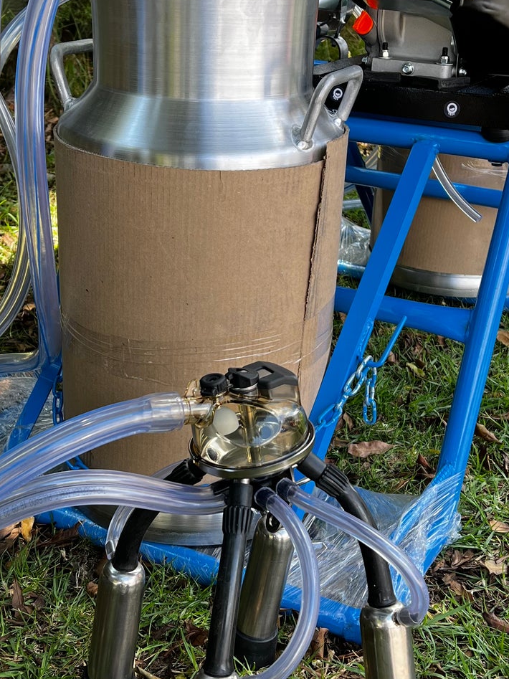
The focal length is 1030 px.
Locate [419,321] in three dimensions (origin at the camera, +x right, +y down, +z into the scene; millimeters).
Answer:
(342, -38, 2139)

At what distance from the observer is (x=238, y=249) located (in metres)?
1.70

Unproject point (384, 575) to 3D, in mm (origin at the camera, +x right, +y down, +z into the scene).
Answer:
(171, 310, 1358)

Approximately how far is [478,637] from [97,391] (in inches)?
31.8

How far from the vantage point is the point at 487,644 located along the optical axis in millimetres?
1835

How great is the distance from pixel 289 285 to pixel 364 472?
685mm

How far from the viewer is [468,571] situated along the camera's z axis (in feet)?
6.64

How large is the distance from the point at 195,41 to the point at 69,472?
0.73 meters

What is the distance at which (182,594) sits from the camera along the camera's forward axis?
6.20 feet

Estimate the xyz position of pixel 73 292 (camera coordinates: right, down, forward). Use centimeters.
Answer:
(-33, -9, 184)

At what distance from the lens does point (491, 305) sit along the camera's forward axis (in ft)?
6.56

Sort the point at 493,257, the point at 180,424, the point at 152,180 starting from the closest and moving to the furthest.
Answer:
the point at 180,424 → the point at 152,180 → the point at 493,257

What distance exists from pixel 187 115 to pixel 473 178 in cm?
144

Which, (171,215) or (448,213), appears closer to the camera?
(171,215)

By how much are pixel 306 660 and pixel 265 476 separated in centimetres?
67

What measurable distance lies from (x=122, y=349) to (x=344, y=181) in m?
0.60

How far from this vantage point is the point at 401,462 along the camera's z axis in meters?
2.37

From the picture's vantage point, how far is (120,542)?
1.39 metres

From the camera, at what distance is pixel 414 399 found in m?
2.61

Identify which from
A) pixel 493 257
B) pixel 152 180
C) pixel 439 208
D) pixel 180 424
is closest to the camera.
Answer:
pixel 180 424

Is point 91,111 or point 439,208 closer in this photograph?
point 91,111

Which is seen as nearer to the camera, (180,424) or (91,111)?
(180,424)

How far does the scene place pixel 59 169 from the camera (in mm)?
1801
